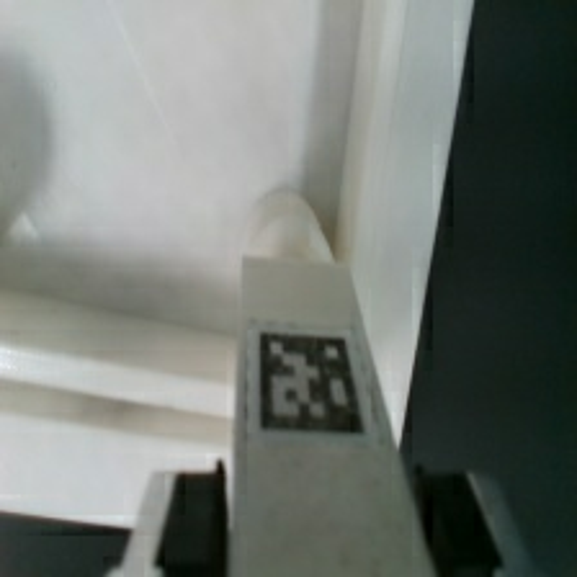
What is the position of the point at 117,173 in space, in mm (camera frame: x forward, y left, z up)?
(139, 60, 21)

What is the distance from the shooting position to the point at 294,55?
141mm

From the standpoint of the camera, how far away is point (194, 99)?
5.46 inches

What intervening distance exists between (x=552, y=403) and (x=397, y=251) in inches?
4.17

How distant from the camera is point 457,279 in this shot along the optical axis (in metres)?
0.17

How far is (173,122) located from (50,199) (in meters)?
0.04

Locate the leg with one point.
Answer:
(312,336)

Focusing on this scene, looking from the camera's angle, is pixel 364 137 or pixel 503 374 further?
pixel 503 374

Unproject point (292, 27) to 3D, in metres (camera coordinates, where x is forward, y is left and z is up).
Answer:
(0.139, 0.000, 0.049)

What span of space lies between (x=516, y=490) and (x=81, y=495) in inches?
7.25

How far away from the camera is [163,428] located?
0.435ft

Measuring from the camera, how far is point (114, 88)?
134mm

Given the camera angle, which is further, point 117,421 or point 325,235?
point 325,235

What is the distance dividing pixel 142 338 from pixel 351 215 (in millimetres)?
76

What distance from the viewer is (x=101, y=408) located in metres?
0.13

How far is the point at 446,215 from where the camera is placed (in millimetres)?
162

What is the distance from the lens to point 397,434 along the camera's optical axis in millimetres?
144

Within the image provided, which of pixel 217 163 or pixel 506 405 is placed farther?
pixel 506 405
